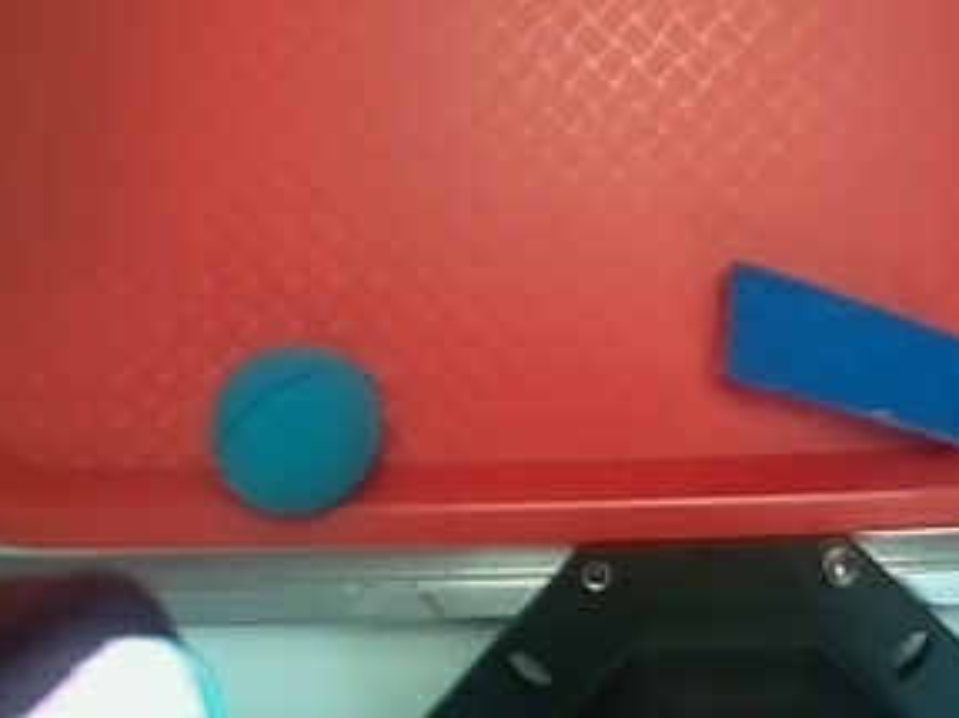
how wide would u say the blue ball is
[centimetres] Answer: 4.3 centimetres
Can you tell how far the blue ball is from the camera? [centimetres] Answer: 27.1 centimetres
